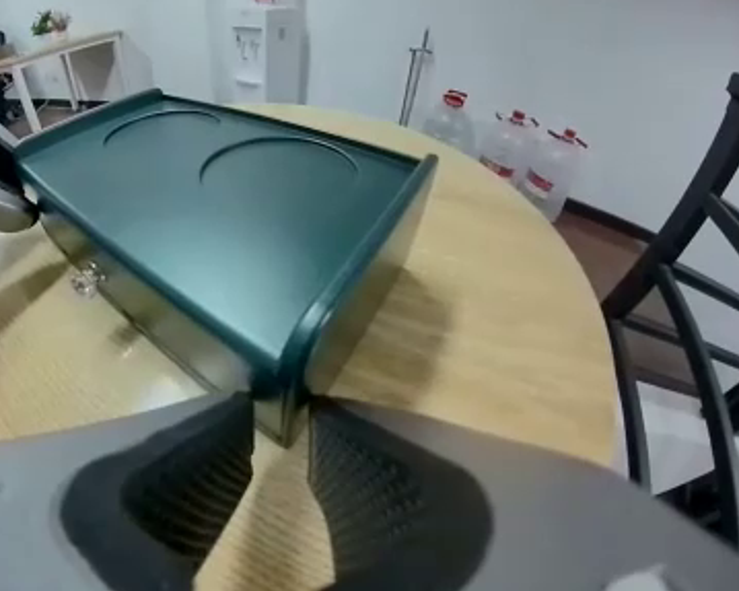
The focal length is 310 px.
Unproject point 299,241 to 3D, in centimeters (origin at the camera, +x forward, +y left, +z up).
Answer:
(12.3, 2.8, 2.2)

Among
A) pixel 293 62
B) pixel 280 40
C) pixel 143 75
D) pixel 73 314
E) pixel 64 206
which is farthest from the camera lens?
pixel 143 75

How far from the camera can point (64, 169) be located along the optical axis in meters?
0.110

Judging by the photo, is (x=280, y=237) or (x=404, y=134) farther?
(x=404, y=134)

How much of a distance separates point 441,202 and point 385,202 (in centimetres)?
18.2

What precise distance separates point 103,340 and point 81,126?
14.9 cm

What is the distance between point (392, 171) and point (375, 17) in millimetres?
1726

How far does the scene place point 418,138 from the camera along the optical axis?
416 millimetres

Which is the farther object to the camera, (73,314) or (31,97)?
(31,97)

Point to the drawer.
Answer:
(159, 316)

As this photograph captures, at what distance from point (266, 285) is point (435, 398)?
11.5 cm

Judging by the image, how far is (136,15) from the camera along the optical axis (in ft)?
3.943

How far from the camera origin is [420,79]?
1.460m

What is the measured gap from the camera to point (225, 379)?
12.2cm

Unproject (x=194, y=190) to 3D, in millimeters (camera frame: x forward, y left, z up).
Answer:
(123, 81, 49)

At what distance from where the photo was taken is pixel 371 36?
1319 mm

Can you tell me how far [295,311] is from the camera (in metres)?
0.109

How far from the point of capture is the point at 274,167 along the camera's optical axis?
5.57 inches
